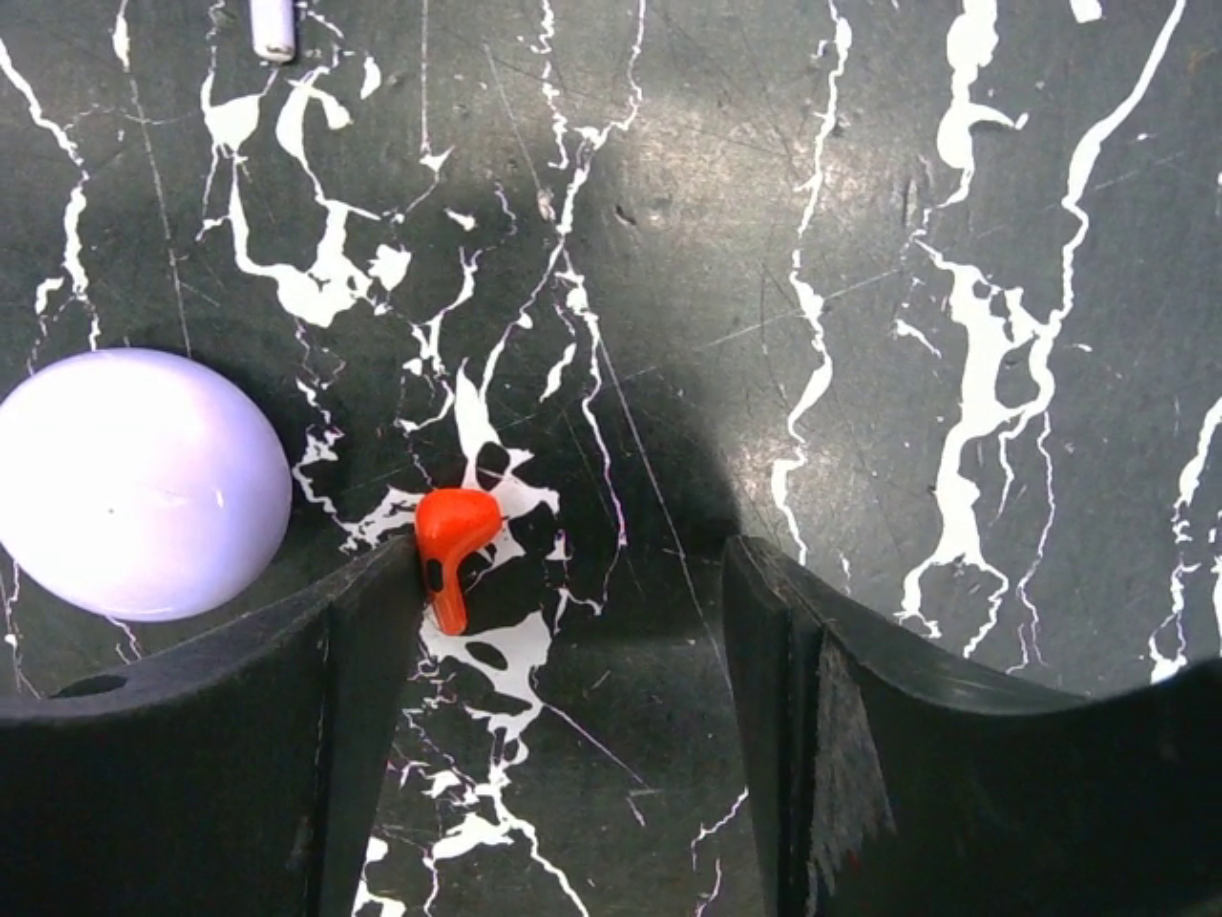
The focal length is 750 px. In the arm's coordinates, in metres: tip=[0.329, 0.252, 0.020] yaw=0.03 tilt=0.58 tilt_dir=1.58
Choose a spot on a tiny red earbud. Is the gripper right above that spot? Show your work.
Tiny red earbud: pixel (455, 516)
Where the gripper would land: (571, 539)
Error right in the picture ≈ -0.022 m
Error up in the picture ≈ 0.010 m
Picture right, in the arm's axes = (cos(yaw), sin(yaw)) = (cos(0.03), sin(0.03)) = (1.000, 0.030)
Picture up, in the arm's axes = (-sin(yaw), cos(yaw)) = (-0.030, 1.000)
Move = error right × picture right + error up × picture up = -0.022 × (1.000, 0.030) + 0.010 × (-0.030, 1.000) = (-0.022, 0.009) m
Target = tip + move = (0.329, 0.252) + (-0.022, 0.009) = (0.307, 0.261) m
Distance to move = √((-0.022)² + 0.009²) = 0.024 m
Lined up (within 0.02 m)? 0.024 ≥ 0.02, so no
